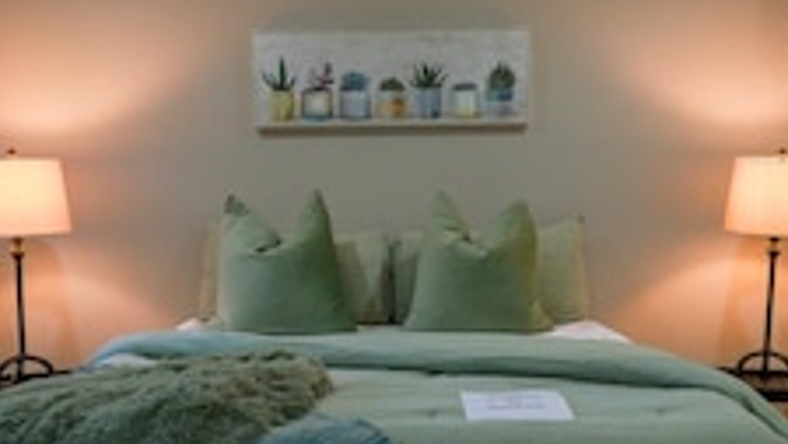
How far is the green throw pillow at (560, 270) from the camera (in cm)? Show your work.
Edge pixels: (559, 219), (567, 322)
Real size ~ 36.1 cm
Size in the image = sqrt((567 - 559)**2 + (322 - 219)**2) = 103 px
Focal length ~ 980 px
Distance from the camera = focal length * real size / size in the image = 980 * 36.1 / 103 = 343.5 cm
